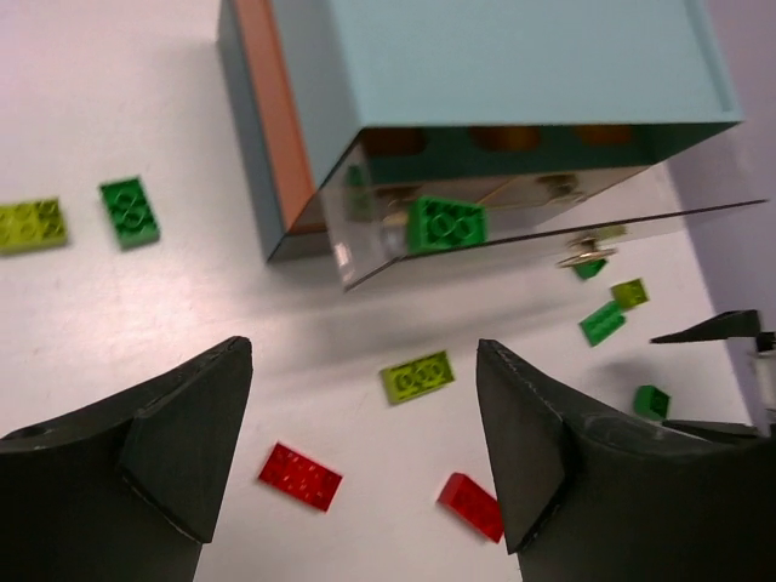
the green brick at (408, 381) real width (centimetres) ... 3
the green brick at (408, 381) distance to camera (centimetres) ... 44
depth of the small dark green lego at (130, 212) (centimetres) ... 37
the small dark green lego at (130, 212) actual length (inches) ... 2
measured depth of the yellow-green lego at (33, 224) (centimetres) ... 35
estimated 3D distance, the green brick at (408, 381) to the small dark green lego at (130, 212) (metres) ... 0.28
